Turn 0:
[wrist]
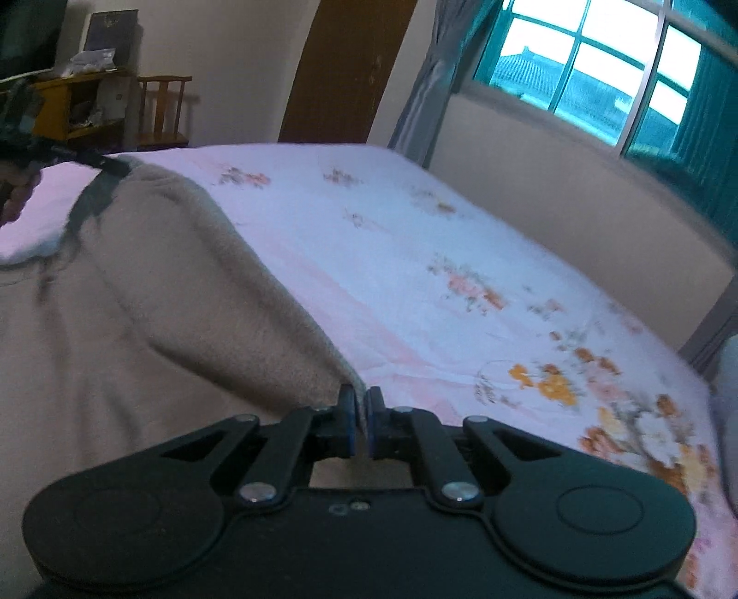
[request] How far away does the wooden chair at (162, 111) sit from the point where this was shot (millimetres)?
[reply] 1371 mm.
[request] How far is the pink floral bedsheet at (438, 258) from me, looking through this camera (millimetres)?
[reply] 586 mm.
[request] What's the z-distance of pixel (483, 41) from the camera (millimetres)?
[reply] 1183 mm.
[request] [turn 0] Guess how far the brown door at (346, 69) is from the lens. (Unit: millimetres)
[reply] 1666 mm.
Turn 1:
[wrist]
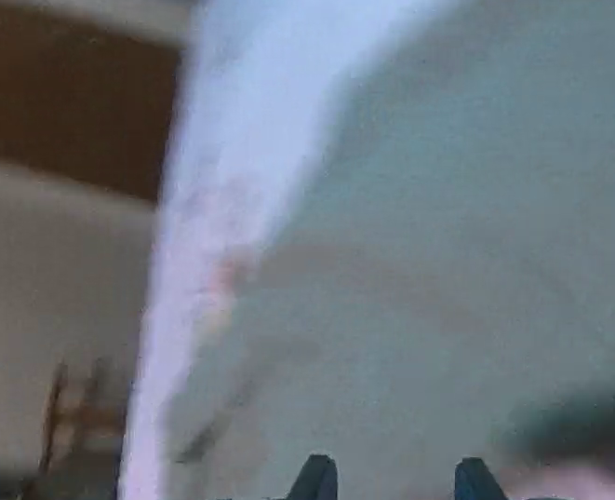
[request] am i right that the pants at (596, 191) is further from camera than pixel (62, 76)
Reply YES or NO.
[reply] NO.
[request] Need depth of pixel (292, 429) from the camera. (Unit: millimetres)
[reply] 348 mm.
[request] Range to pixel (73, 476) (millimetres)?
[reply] 1909 mm.
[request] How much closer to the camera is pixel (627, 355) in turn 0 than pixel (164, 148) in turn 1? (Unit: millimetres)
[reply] 1928 mm.
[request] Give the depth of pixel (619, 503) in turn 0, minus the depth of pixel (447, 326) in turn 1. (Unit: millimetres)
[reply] -202 mm.
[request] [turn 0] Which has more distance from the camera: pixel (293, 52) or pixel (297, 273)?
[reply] Pixel (293, 52).
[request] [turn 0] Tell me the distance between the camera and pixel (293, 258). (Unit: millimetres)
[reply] 447 mm.
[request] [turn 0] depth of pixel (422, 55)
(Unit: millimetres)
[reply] 1345 mm.
